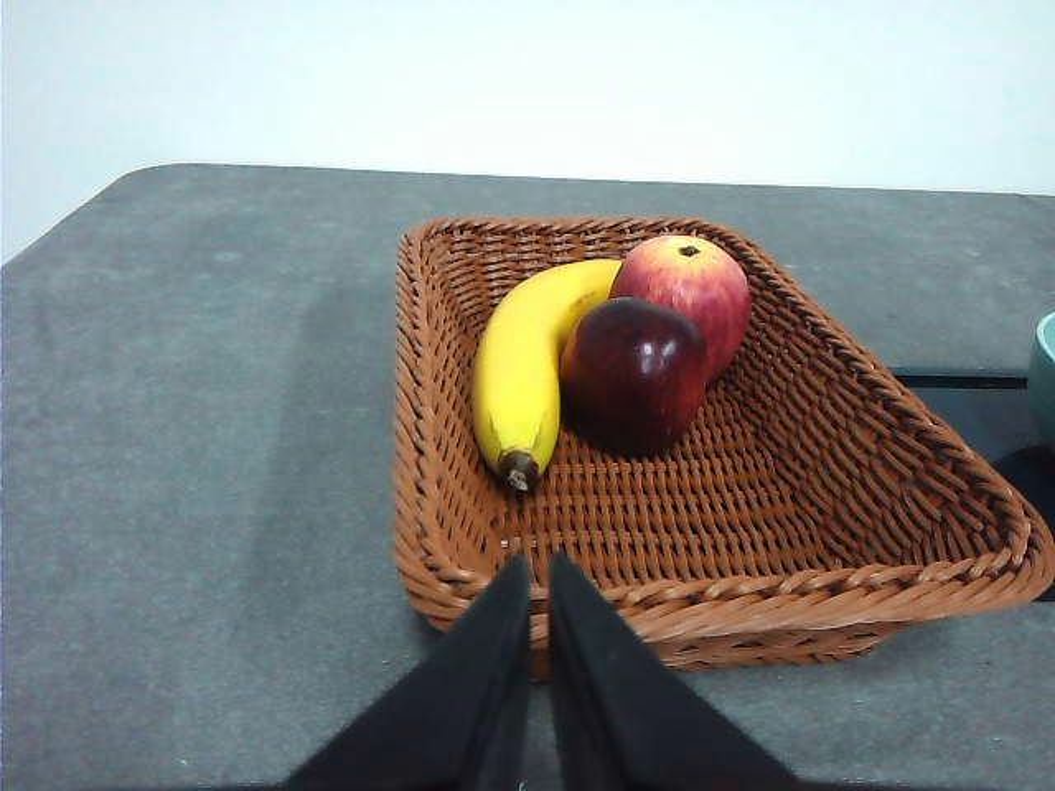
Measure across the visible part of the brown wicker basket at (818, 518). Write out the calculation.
True size ≈ 19.4 cm
Edge pixels: (396, 446), (966, 446)
Apparent size = 966 − 396 = 570 px
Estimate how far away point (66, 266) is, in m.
0.493
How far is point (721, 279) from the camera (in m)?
0.354
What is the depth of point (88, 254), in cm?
51.1
